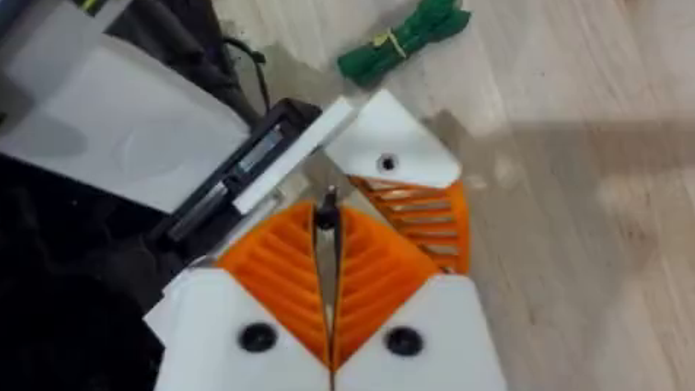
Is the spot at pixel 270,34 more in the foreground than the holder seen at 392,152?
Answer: no
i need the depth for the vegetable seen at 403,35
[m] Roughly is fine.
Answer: 0.39 m
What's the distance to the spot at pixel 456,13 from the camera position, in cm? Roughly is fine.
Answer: 38 cm
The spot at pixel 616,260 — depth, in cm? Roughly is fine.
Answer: 39 cm
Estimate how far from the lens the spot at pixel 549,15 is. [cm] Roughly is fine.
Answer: 38 cm
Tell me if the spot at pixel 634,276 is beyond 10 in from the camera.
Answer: yes
